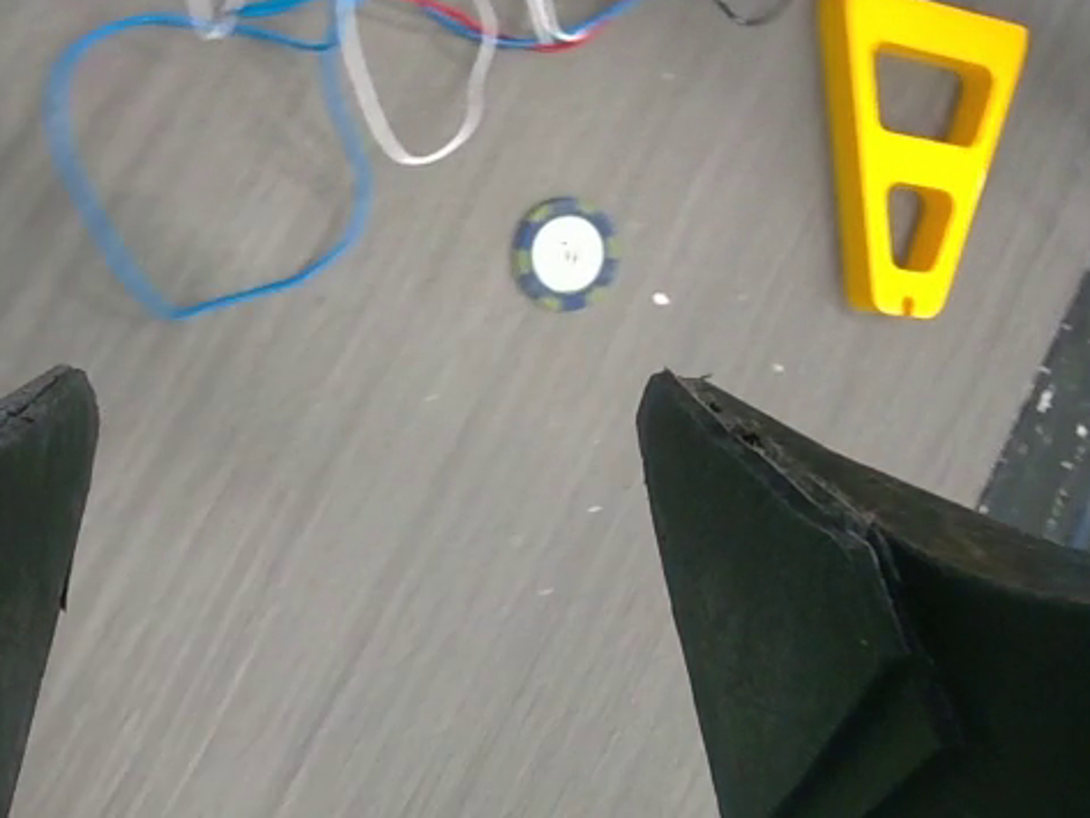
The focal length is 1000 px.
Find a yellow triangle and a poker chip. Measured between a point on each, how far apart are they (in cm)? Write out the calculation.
Yellow triangle: pixel (879, 21), depth ≈ 37.9 cm
Poker chip: pixel (568, 236), depth ≈ 35.1 cm
Gap in the image plane ≈ 14.9 cm
Depth gap = 37.9 − 35.1 = 2.8 cm
Total distance = √(gap in the image plane² + depth gap²) = √(14.9² + 2.8²) = 15.2 cm
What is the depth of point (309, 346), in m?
0.323
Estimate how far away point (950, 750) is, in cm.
7.1
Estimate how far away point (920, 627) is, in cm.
7.5
